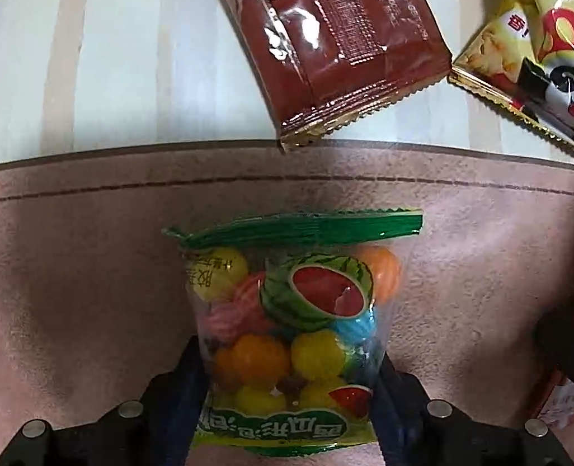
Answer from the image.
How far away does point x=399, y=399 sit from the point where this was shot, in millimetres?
79 mm
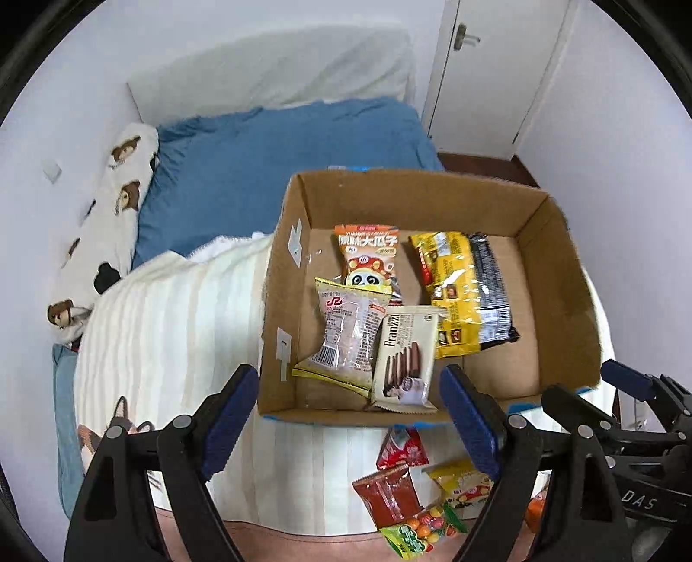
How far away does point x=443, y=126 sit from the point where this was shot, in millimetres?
1472 mm
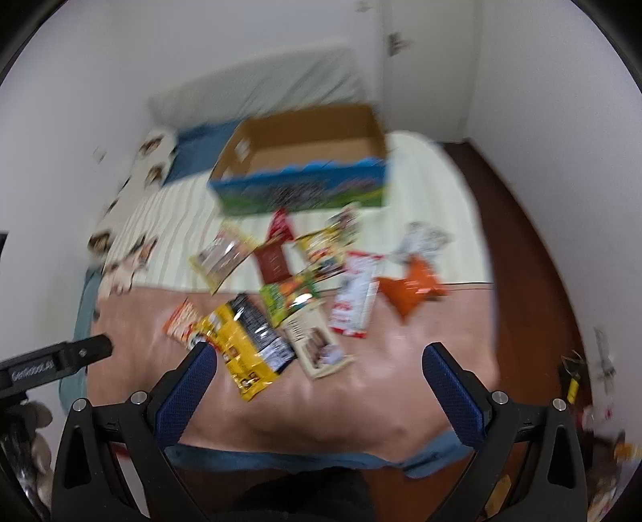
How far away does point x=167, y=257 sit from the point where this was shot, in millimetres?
405 mm
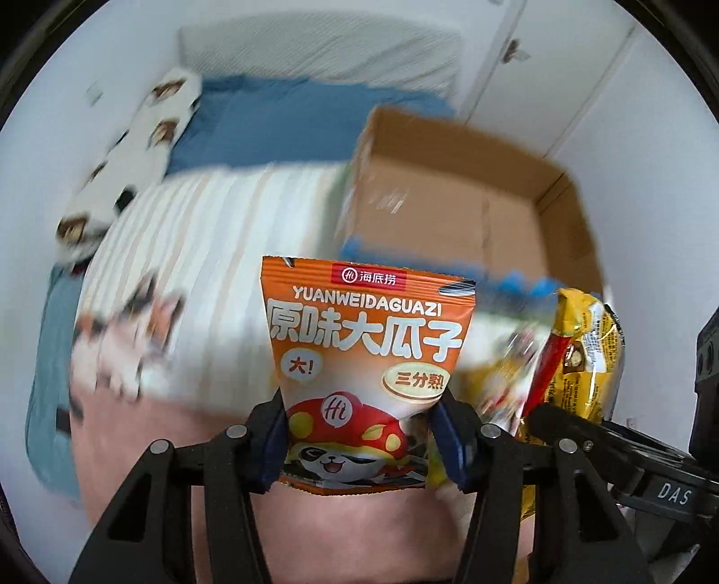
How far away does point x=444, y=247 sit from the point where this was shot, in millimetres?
362 mm
